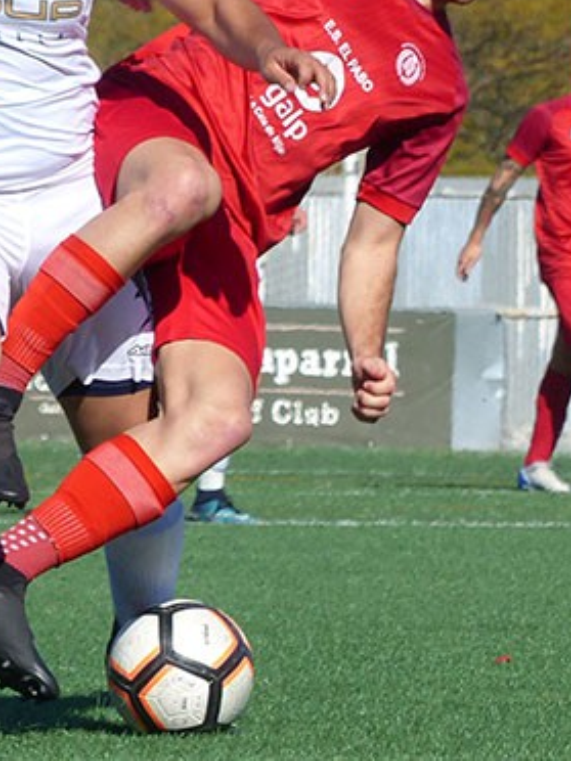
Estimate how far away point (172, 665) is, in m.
11.29
